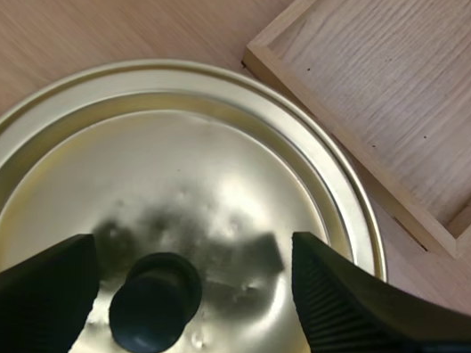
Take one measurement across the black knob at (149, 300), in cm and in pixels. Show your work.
Actual size ≈ 2.2 cm
Edge pixels: (125, 284), (185, 324)
Size in the image = √((185 - 125)² + (324 - 284)²) = 72 px
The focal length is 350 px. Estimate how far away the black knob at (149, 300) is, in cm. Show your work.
Distance from the camera = focal length × actual size / size in the image = 350 × 2.2 / 72 = 10.7 cm
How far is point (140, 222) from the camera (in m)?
0.139
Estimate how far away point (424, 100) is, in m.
0.203
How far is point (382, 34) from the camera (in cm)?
20.4
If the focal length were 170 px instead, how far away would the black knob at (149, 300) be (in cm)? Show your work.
Distance from the camera = focal length × actual size / size in the image = 170 × 2.2 / 72 = 5.2 cm
